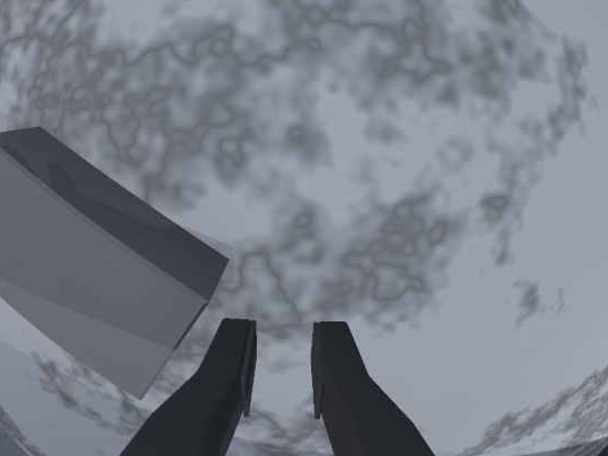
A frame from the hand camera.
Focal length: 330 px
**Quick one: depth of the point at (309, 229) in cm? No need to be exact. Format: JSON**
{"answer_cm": 11}

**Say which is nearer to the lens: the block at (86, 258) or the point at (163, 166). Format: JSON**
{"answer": "block at (86, 258)"}

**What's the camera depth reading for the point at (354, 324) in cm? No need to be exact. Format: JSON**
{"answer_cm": 12}

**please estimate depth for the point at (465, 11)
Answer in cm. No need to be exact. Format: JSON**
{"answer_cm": 8}

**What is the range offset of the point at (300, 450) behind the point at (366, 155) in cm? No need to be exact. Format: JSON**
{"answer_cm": 5}

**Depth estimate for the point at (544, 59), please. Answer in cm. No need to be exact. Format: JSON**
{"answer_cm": 9}

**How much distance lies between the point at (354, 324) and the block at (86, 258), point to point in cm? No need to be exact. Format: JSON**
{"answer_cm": 9}

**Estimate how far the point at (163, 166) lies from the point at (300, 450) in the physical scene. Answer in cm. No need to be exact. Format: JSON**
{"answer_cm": 15}

